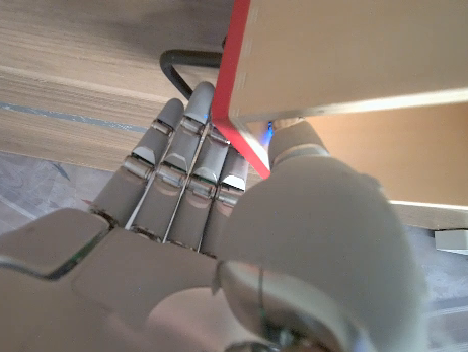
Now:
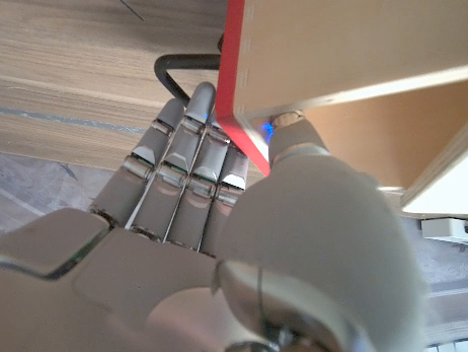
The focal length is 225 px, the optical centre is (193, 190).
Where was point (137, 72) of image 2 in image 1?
[126, 57]
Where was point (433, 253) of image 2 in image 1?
[445, 266]
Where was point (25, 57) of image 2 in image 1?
out of view
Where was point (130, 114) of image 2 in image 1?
[121, 108]
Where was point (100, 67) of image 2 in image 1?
[83, 51]
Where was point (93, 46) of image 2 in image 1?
[72, 23]
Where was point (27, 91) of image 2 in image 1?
[6, 80]
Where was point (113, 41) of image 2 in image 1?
[96, 16]
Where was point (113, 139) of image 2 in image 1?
[105, 137]
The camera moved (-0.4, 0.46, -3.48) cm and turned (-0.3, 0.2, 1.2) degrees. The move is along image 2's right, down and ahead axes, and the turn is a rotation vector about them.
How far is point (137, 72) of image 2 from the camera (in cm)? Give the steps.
In image 1: (126, 57)
Lens distortion: small, but non-square pixels can throw off triangulation
Depth by eye: about 23.3 cm
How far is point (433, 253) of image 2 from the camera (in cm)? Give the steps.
In image 1: (445, 266)
Lens distortion: small, but non-square pixels can throw off triangulation
Depth by eye: about 61.8 cm
